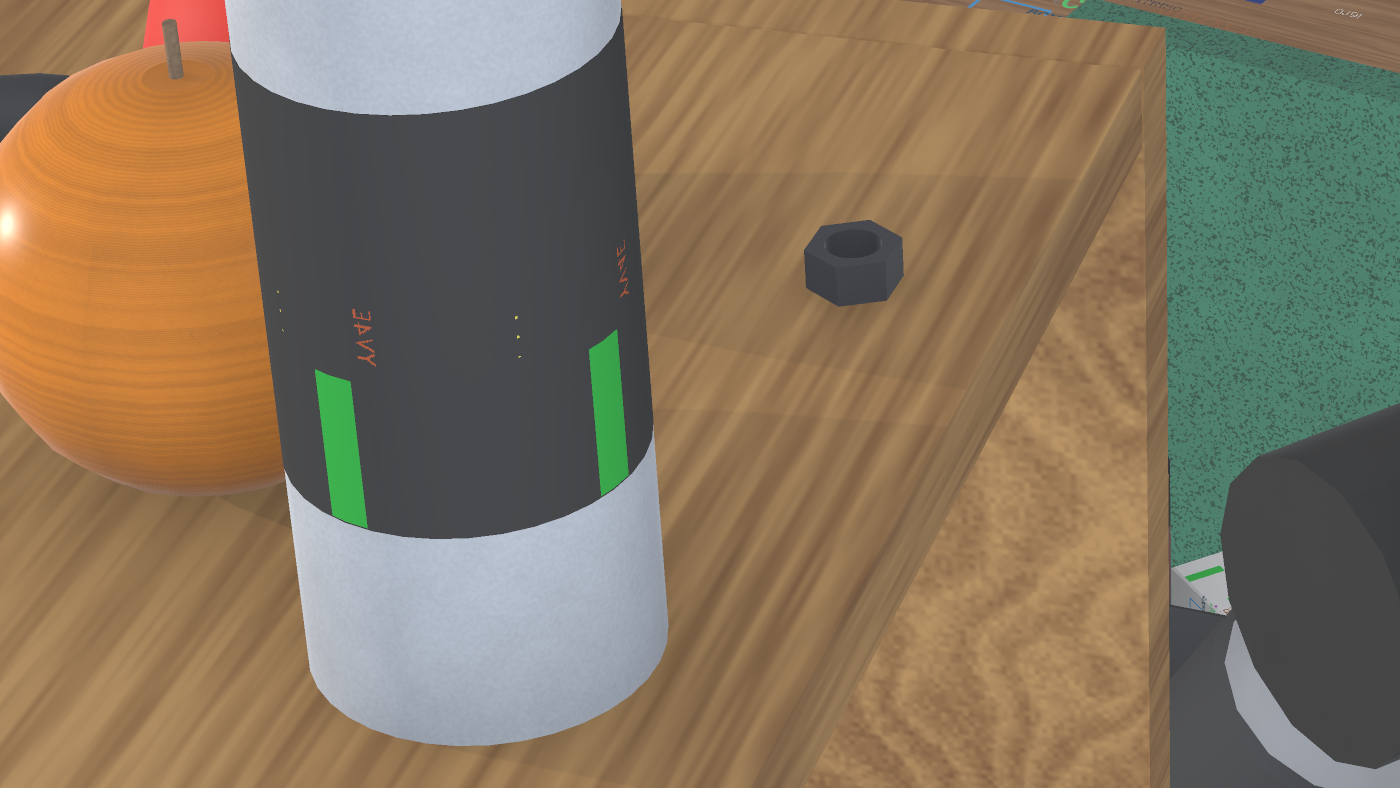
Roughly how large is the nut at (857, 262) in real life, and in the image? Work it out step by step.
Physical size: about 1.8 cm
Endpoints: (805, 269), (902, 257)
Apparent size = sqrt((902 - 805)^2 + (269 - 257)^2) = 98 px
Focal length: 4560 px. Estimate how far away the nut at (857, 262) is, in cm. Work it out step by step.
Distance from the camera = focal length * physical size / apparent size = 4560 * 1.8 / 98 = 83.8 cm
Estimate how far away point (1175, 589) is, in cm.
166.3
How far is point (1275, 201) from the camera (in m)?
1.647
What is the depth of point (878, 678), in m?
1.017
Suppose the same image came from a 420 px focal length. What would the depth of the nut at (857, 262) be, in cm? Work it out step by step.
Distance from the camera = focal length * physical size / apparent size = 420 * 1.8 / 98 = 7.7 cm
